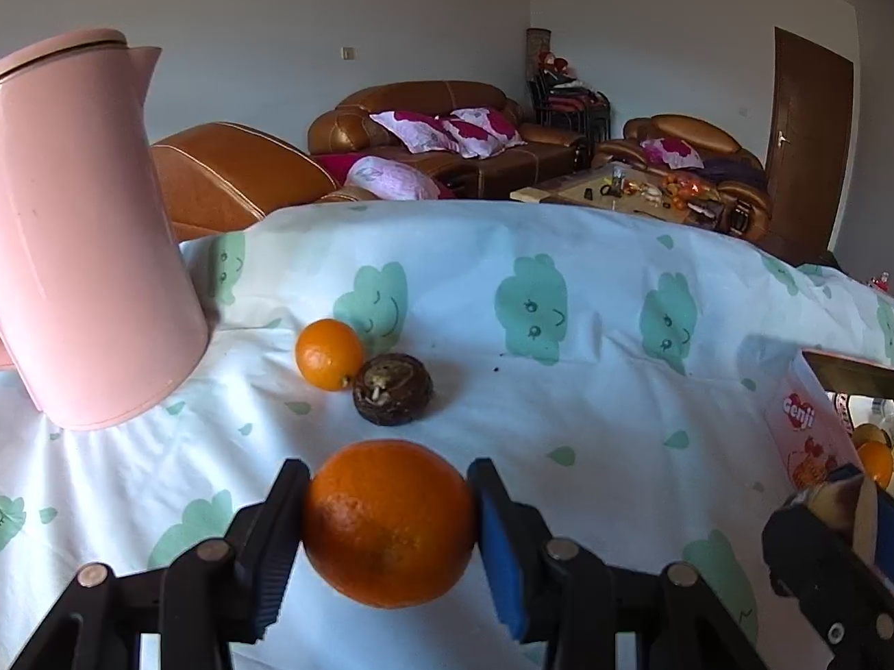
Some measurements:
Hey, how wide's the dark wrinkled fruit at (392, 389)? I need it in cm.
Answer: around 3.9 cm
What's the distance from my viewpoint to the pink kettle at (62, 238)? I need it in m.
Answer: around 0.153 m
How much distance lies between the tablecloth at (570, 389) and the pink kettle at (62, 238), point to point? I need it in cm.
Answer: around 27.3 cm
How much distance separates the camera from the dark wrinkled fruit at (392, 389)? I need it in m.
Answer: around 0.191 m
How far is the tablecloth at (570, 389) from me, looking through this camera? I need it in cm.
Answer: around 20.8 cm
